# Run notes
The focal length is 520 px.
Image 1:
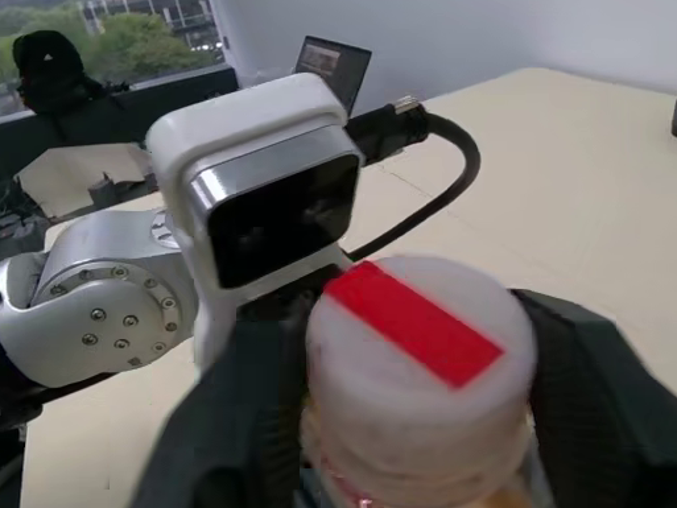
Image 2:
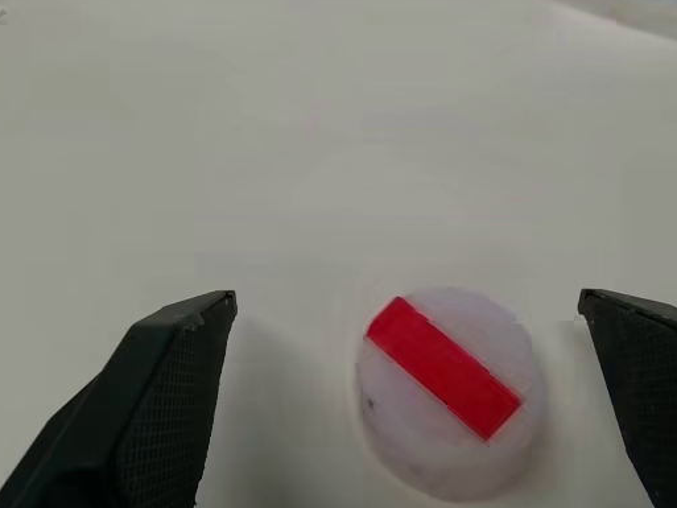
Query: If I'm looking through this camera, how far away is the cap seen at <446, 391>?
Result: I'd estimate 90 millimeters.
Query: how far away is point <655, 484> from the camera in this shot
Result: 73 millimeters.
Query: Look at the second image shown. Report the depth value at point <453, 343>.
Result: I'd estimate 95 millimeters.
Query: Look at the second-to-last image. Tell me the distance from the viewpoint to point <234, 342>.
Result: 74 millimeters from the camera.
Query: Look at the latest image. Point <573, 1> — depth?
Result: Estimated at 213 millimeters.
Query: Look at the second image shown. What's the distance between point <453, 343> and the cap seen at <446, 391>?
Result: Around 9 millimeters, point to point.
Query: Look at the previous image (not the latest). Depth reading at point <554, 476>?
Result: Estimated at 77 millimeters.
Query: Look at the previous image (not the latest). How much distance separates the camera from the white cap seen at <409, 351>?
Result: Looks like 84 millimeters.
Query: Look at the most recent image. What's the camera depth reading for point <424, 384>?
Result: It's roughly 91 millimeters from the lens.
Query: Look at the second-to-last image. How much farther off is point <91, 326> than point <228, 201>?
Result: That's about 90 millimeters.
